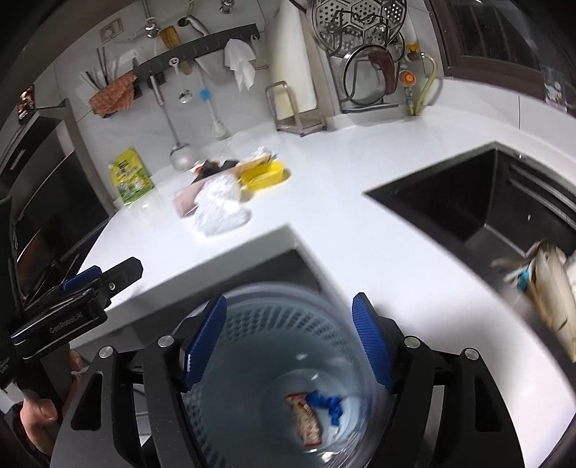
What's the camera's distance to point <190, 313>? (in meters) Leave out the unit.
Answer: 0.271
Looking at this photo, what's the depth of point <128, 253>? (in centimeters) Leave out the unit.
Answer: 31.6
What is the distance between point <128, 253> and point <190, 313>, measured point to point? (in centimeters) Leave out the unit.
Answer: 17.3
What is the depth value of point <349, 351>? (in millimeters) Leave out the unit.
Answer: 229
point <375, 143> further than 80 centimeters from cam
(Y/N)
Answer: N
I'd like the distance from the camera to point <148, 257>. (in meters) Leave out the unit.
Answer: 0.280
